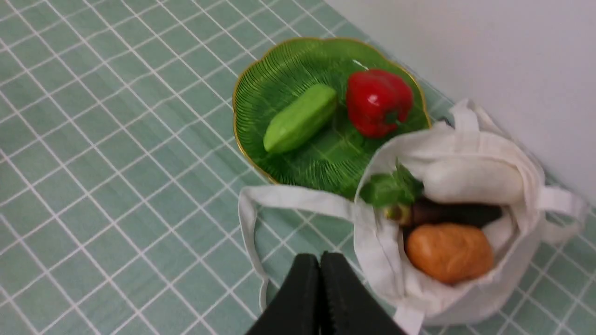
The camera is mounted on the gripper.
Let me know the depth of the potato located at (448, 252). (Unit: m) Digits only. 0.430
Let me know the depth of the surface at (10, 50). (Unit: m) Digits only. 0.535
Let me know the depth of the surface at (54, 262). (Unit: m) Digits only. 0.432
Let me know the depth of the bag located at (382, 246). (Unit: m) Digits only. 0.401
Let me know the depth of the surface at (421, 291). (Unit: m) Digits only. 0.411
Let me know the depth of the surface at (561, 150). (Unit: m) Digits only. 0.546
